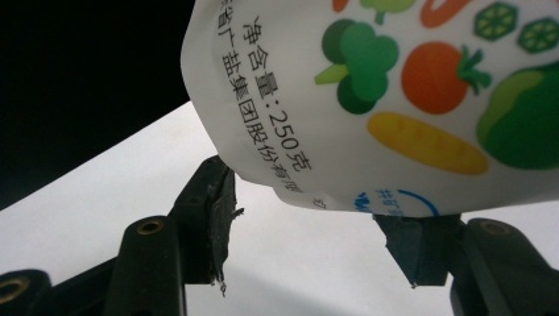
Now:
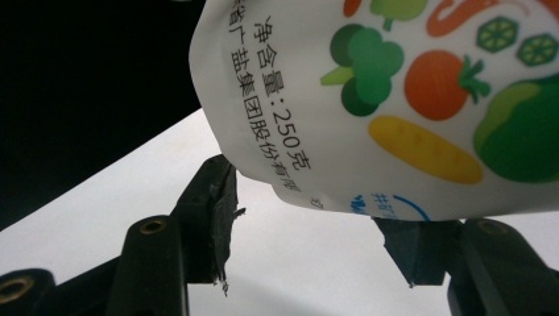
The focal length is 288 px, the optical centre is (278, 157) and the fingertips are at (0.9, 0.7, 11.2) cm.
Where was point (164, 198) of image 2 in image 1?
[160, 184]
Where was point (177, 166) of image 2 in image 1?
[172, 152]
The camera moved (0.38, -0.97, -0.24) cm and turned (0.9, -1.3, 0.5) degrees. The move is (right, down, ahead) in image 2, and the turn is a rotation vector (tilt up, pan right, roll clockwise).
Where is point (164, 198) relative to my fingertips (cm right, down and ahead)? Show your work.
Match in image 1: (160, 184)
Lens distortion: small
Corrected for the turn = (160, 184) rotated by (-0.9, 1.3, -0.5) degrees = (168, 189)
Disparity in y = 189 - 198 = -9 px, too small to triangulate
Depth by eye ≈ 29.5 cm
Right of the camera = (x - centre x) · depth / focal length = (164 - 278) · 29.5 / 288 = -11.7 cm
Down from the camera = (y - centre y) · depth / focal length = (198 - 157) · 29.5 / 288 = 4.2 cm
From the fingertips = (right, down, depth) - fingertips = (-11.7, 4.2, 29.5) - (0.9, 0.7, 11.2) = (-12.6, 3.5, 18.3) cm
If I closed now, would that point be between the fingertips? no
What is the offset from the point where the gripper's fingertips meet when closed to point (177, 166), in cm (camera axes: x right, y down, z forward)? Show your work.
Match in image 1: (172, 152)
Lens distortion: small
Corrected for the turn = (172, 152) rotated by (-0.9, 1.3, -0.5) degrees = (179, 157)
Disparity in y = 157 - 166 = -9 px, too small to triangulate
Depth by eye ≈ 34.8 cm
Right of the camera = (x - centre x) · depth / focal length = (177 - 278) · 34.8 / 288 = -12.2 cm
Down from the camera = (y - centre y) · depth / focal length = (166 - 157) · 34.8 / 288 = 1.1 cm
From the fingertips = (right, down, depth) - fingertips = (-12.2, 1.1, 34.8) - (0.9, 0.7, 11.2) = (-13.1, 0.4, 23.6) cm
If I closed now, would that point be between the fingertips? no
